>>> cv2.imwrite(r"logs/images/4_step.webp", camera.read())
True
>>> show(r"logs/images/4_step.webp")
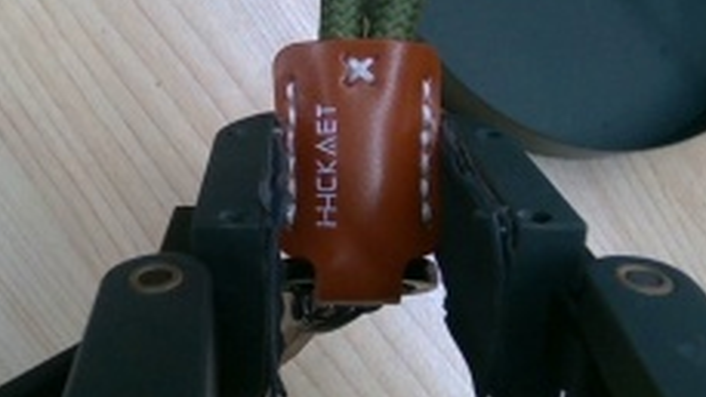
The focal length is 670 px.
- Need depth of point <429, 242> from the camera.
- 0.097 m
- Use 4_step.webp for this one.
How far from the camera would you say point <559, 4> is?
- 0.245 m
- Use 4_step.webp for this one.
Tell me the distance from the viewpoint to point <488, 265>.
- 0.080 m
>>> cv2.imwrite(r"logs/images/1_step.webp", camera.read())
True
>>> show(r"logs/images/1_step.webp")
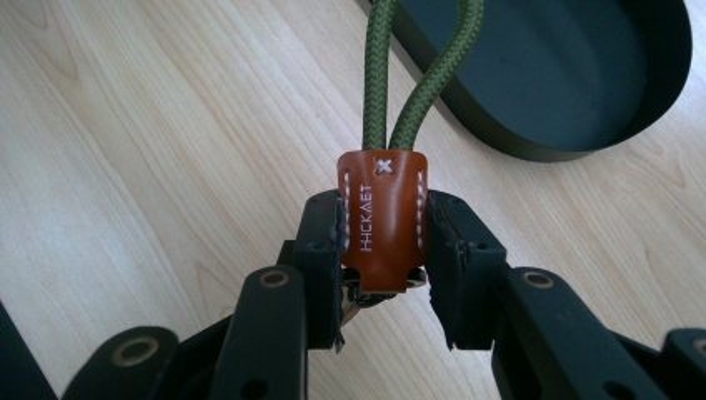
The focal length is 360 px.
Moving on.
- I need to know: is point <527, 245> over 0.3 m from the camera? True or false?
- False
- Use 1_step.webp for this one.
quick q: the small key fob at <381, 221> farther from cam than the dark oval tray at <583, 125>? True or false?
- False
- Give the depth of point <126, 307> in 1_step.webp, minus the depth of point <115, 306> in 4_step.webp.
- 0.142 m
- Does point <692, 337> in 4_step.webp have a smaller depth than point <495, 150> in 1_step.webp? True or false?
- True
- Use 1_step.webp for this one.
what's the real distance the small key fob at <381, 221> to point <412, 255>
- 0.012 m
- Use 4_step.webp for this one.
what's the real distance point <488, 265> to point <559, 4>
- 0.192 m
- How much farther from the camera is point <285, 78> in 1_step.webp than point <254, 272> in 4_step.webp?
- 0.157 m
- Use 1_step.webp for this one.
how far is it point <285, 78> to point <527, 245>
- 0.185 m
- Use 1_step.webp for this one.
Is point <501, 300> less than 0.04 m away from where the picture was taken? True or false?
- False
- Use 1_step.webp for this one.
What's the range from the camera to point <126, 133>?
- 0.221 m
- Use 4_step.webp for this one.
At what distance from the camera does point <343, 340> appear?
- 0.228 m
